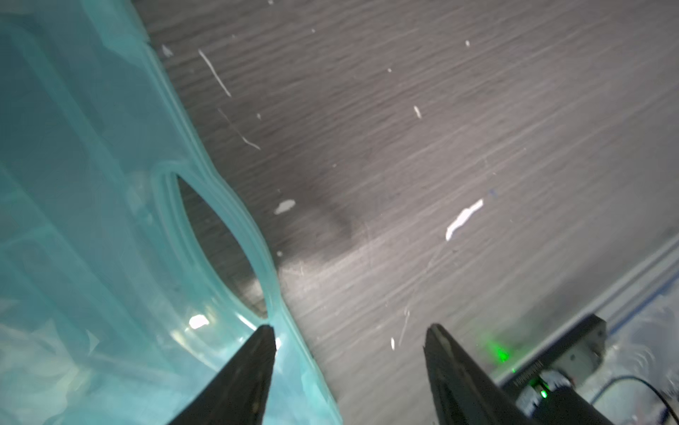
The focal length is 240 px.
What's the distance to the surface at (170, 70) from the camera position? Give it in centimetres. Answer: 8.6 centimetres
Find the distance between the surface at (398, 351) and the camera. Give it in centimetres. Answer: 16.3 centimetres
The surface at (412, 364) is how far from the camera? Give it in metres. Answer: 0.171 metres
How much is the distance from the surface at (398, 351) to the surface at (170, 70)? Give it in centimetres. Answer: 18.9 centimetres
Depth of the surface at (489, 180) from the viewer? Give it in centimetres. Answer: 15.3 centimetres
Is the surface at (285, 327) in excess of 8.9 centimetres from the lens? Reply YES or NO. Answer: YES
